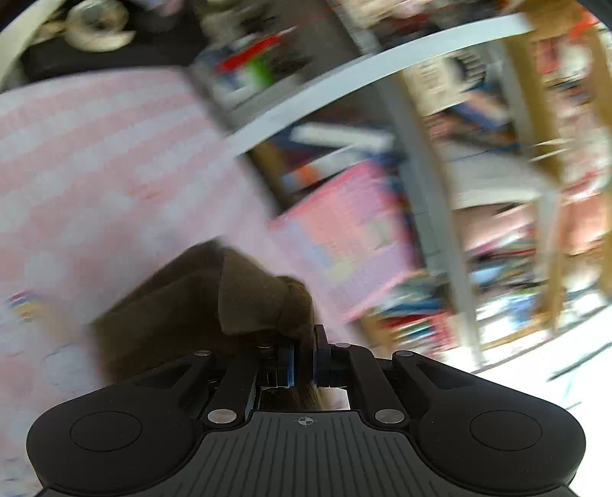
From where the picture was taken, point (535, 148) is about 429 millimeters away.
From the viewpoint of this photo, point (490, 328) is 671 millimeters away.
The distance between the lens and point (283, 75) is 524 millimeters.
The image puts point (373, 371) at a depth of 81 millimeters.
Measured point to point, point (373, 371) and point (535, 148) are 648 millimeters apart.
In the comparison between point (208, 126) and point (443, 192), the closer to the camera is point (208, 126).
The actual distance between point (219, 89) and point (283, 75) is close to 151 millimeters.
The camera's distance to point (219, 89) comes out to 461 millimeters.
